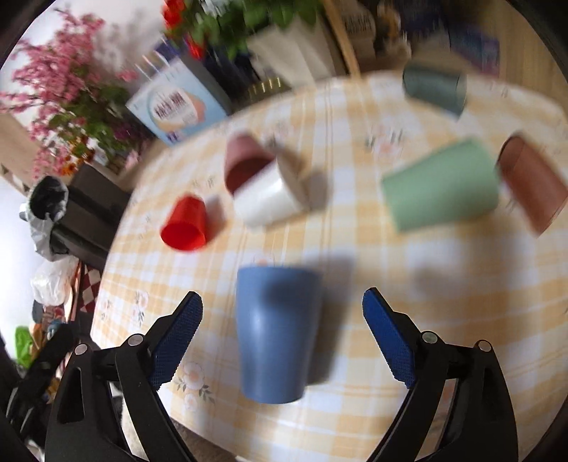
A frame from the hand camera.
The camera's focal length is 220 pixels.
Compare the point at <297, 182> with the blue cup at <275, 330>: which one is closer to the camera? The nearer one is the blue cup at <275, 330>.
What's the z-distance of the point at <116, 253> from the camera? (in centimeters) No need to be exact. Approximately 46 centimeters.
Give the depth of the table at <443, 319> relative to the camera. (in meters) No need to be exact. The table at <443, 319> sits about 0.14 meters away.
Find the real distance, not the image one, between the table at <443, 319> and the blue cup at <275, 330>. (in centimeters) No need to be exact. Straight line: 14 centimeters.
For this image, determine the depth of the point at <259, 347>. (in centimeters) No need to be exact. The camera is 14 centimeters from the point at <259, 347>.
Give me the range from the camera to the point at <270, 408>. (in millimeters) It's roughly 166 millimeters from the lens.
